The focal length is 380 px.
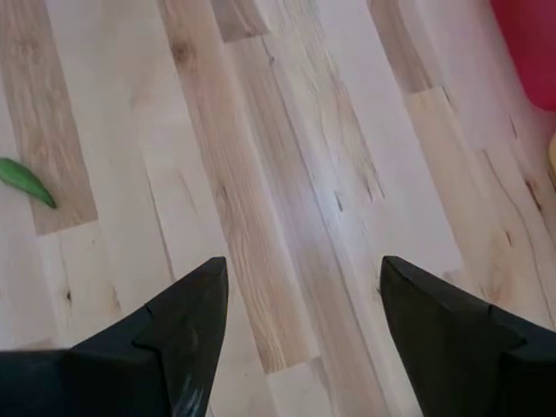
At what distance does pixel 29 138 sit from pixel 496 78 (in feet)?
1.28

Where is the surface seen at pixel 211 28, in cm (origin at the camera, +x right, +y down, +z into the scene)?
(-5.6, -15.1, 31.4)

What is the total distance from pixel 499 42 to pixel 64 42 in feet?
1.23

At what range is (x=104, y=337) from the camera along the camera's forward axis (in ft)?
0.20

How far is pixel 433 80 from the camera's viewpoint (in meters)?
0.33

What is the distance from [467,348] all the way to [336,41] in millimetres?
307

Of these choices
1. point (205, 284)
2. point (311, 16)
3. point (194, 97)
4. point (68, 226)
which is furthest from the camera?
point (311, 16)

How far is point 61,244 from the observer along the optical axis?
274 mm

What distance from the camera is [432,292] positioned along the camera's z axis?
8.1 centimetres

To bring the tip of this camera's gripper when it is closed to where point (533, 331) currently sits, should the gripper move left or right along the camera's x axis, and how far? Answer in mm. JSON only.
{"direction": "right", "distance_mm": 35}

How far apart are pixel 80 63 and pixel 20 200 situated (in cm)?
11.9

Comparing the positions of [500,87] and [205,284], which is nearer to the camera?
[205,284]

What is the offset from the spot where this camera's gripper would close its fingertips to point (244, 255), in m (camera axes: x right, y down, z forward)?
(-0.033, 0.016, 0.177)

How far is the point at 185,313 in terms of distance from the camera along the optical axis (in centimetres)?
7.0

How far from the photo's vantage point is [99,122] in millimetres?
292

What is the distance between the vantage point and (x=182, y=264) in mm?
280

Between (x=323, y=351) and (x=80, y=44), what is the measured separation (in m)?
0.31

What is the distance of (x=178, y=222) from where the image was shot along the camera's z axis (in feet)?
0.94

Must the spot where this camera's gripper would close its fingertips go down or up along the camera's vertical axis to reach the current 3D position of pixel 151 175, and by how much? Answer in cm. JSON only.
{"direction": "up", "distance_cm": 4.5}

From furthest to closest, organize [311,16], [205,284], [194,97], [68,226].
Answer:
[311,16], [194,97], [68,226], [205,284]

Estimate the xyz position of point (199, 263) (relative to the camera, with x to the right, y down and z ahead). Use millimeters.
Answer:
(-59, 41, 282)

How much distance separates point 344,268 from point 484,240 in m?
0.12

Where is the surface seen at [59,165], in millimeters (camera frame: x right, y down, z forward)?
(-168, -33, 284)

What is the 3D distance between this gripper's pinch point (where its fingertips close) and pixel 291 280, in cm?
18.0

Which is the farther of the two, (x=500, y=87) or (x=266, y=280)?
(x=500, y=87)

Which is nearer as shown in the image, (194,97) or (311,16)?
(194,97)

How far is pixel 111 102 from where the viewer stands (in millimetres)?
296
